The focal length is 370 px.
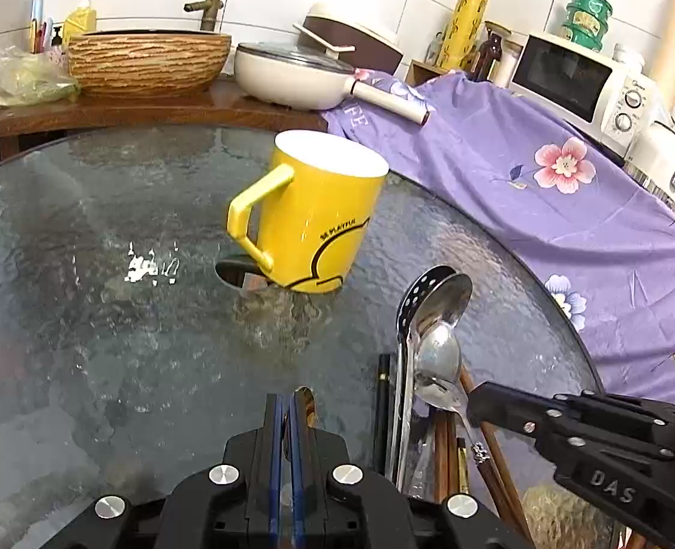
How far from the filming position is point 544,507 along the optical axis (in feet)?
0.63

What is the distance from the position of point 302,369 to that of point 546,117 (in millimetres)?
974

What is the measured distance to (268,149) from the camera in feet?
1.73

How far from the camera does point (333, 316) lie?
278 millimetres

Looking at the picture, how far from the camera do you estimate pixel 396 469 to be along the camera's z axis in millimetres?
180

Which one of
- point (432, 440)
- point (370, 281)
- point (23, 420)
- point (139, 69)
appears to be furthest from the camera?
point (139, 69)

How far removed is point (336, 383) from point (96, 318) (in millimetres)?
166

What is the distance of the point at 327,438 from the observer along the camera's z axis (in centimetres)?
9.4

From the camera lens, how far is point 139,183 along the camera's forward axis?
35.3 cm

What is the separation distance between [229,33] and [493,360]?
1.12m

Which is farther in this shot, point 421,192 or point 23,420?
point 421,192

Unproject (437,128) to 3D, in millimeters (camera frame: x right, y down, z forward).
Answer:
(240, -340, 788)

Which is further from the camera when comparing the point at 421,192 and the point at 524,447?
the point at 421,192

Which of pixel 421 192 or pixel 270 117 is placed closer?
pixel 421 192

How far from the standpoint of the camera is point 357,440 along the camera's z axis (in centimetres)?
19.9

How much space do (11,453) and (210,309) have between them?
0.16 m

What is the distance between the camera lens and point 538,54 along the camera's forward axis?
0.85m

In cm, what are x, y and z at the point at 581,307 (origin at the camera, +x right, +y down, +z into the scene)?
(49.8, 5.3, 62.2)

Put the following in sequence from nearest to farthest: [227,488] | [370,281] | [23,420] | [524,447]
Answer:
[227,488]
[23,420]
[524,447]
[370,281]

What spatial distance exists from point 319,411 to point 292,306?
0.09 meters

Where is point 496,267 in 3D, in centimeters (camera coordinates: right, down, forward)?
(20.7, -1.2, 44.6)

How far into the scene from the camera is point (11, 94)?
0.46 m

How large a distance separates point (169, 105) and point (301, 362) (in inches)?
24.70
